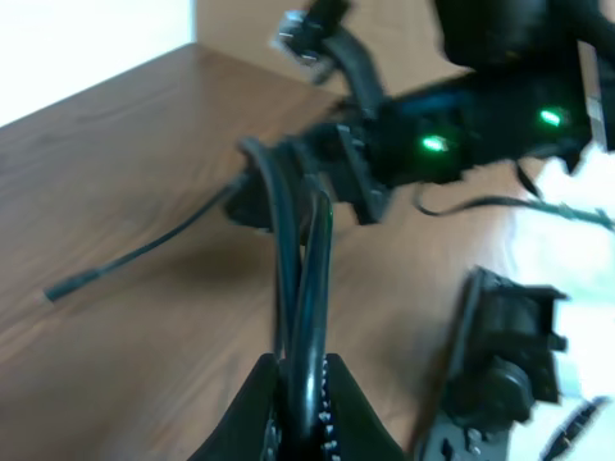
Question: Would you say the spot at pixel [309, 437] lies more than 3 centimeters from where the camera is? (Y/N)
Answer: Y

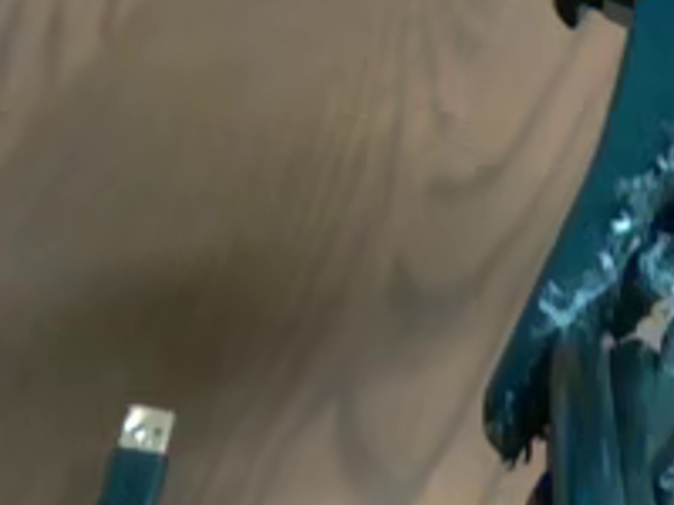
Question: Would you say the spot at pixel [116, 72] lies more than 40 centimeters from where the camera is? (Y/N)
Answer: Y

